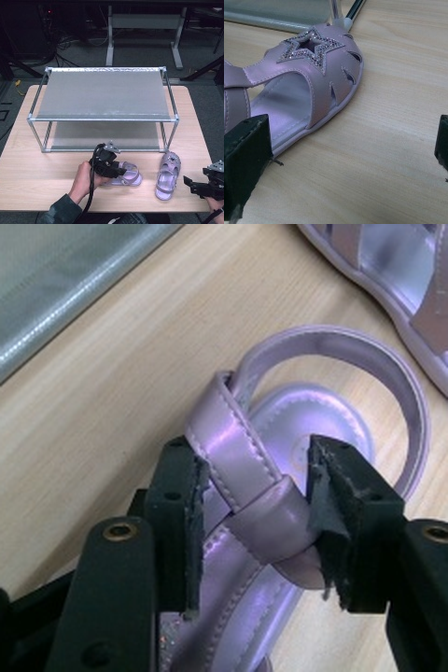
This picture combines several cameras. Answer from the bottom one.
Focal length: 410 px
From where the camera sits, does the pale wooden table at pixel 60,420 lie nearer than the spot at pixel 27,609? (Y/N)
N
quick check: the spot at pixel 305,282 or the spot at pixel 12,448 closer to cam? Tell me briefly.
Looks like the spot at pixel 12,448.
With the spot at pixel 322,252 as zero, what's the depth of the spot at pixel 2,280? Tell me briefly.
-42 millimetres, approximately.
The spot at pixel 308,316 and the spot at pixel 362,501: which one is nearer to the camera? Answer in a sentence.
The spot at pixel 362,501 sits closer.
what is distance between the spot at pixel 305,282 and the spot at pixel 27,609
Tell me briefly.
Best guess: 194 millimetres.
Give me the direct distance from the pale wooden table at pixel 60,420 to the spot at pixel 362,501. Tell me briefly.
Looks like 120 millimetres.
